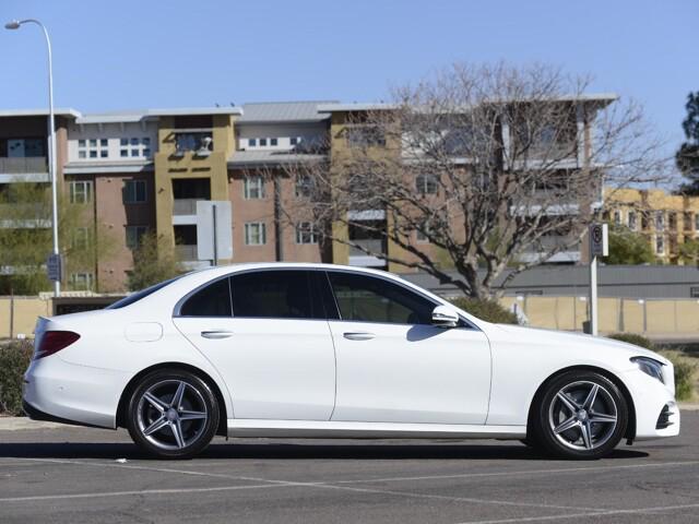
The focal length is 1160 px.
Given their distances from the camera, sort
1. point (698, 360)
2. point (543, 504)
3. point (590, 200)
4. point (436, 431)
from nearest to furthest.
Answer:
point (543, 504) < point (436, 431) < point (698, 360) < point (590, 200)

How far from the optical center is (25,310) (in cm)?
4909

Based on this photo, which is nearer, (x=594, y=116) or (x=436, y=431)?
(x=436, y=431)

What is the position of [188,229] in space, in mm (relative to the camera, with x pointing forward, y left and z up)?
(67500, 9389, 1878)

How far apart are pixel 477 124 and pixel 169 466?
2447 cm

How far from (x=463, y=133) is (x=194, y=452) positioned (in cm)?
2450

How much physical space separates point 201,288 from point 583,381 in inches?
121

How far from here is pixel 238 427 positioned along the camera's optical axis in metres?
8.89

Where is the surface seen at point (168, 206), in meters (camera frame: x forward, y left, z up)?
(66.38, 10.36, 3.16)

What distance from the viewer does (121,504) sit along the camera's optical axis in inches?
279

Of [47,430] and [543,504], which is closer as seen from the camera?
[543,504]

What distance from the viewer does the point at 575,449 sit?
908cm

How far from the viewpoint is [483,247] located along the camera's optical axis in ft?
105

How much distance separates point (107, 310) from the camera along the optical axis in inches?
359

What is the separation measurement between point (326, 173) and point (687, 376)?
16.0 meters

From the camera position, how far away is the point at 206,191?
2616 inches

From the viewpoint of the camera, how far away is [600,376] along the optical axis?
908cm

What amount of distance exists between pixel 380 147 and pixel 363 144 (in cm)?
66

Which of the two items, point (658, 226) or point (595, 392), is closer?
point (595, 392)

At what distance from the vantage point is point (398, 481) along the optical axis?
26.2ft

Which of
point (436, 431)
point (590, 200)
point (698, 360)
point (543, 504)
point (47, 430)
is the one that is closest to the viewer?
point (543, 504)

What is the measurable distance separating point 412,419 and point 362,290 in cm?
111

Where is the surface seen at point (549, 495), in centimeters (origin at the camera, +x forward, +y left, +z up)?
(743, -129, -150)
